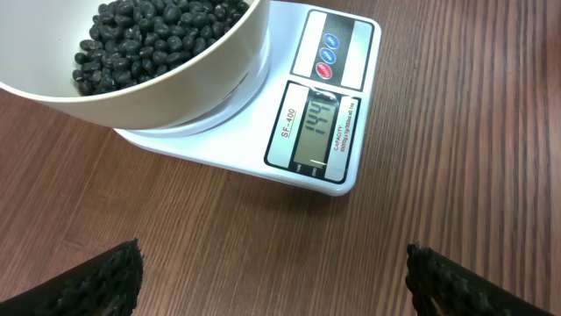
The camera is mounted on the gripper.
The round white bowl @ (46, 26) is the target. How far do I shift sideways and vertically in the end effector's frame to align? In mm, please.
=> 160 millimetres to the left and 68 millimetres up
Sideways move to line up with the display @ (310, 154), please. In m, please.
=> 0.020 metres to the right
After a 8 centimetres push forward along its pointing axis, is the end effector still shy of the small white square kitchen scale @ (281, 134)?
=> Yes
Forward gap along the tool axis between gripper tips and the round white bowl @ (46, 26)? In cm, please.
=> Roughly 14.0 centimetres
